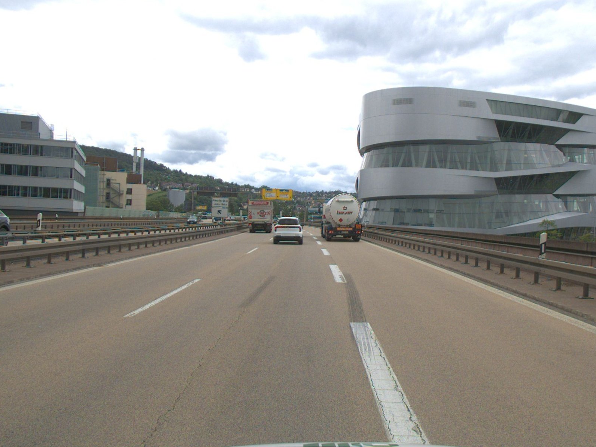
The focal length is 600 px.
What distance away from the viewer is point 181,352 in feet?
23.2

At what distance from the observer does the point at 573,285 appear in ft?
46.2

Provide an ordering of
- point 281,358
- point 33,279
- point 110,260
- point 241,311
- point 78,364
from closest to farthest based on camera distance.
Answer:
point 78,364, point 281,358, point 241,311, point 33,279, point 110,260

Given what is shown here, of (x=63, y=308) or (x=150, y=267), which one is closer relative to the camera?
(x=63, y=308)

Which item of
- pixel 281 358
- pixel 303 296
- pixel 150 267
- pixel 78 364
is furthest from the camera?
pixel 150 267

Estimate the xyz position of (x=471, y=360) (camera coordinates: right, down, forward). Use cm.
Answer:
(198, 149, 682)

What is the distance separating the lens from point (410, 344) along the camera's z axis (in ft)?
25.0

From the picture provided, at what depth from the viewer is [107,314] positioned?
32.1 ft

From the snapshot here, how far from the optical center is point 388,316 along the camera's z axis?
9847mm

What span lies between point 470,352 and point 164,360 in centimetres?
356

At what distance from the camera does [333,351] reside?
23.8 ft

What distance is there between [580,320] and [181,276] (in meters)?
10.2

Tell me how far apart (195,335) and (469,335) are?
12.3 feet

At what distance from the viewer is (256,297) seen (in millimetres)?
12153

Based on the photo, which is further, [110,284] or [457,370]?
[110,284]

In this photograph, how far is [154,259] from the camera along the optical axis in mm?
22466

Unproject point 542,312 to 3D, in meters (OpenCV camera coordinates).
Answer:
(4.26, 1.48, 10.34)

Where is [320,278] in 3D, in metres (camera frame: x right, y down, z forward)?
(0.61, 1.40, 16.27)

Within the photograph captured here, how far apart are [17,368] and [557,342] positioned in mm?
6435

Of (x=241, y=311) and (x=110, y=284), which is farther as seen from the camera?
(x=110, y=284)

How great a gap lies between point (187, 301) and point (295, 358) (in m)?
5.03

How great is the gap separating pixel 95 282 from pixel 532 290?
33.2 ft

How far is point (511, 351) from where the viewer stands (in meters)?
7.22
